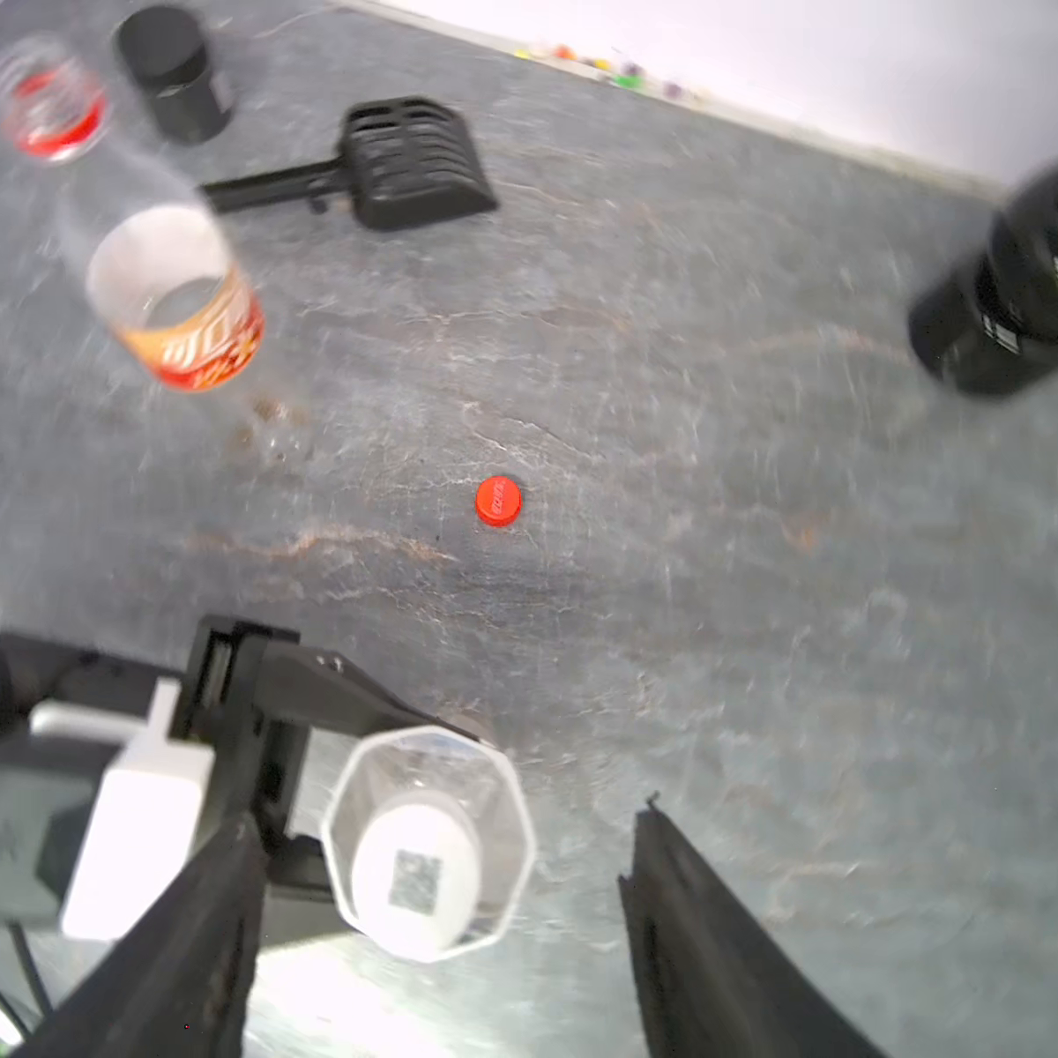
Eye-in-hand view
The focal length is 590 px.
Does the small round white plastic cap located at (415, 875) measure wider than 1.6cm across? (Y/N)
Y.
